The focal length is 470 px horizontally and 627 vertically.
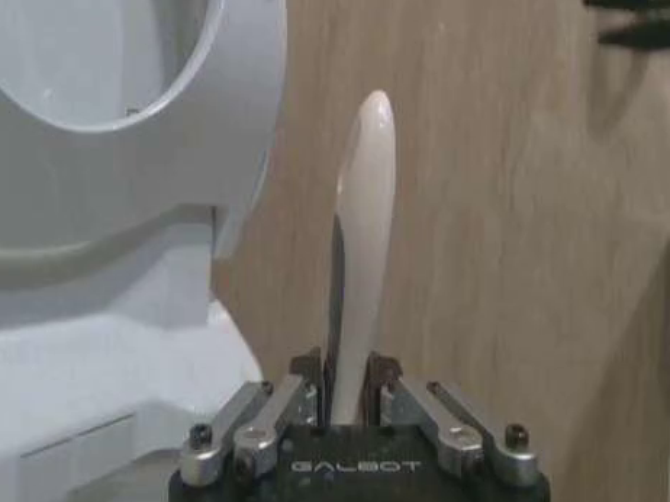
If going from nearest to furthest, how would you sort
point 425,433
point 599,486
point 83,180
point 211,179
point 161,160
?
point 425,433 < point 83,180 < point 161,160 < point 211,179 < point 599,486

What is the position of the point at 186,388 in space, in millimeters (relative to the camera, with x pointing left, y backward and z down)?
(124, -395, 86)

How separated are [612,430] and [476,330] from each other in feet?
0.59

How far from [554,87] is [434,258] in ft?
0.76

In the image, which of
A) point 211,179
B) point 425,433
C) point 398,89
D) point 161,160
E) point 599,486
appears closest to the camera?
point 425,433

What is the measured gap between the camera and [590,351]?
1.947 ft

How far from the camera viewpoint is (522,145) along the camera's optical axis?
621 mm

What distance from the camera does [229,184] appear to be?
1.378ft

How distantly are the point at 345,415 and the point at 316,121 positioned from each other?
2.018 ft

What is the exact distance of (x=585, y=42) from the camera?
587 millimetres

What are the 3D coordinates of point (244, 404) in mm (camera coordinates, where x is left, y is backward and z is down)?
(28, -144, 35)

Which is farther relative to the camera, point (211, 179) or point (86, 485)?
point (211, 179)

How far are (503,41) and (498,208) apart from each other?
170 millimetres

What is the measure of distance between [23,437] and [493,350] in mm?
538

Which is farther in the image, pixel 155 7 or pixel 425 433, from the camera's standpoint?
pixel 155 7

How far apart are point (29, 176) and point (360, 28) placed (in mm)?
546

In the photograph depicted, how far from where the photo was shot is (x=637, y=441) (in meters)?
0.57

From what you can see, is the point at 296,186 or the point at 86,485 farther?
the point at 296,186

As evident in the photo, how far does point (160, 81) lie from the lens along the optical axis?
426 millimetres

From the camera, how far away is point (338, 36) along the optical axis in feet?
2.42

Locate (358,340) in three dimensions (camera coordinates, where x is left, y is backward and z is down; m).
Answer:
(-0.009, -0.171, 0.024)

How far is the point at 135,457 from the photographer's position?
1.168 ft

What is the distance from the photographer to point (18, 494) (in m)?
0.28
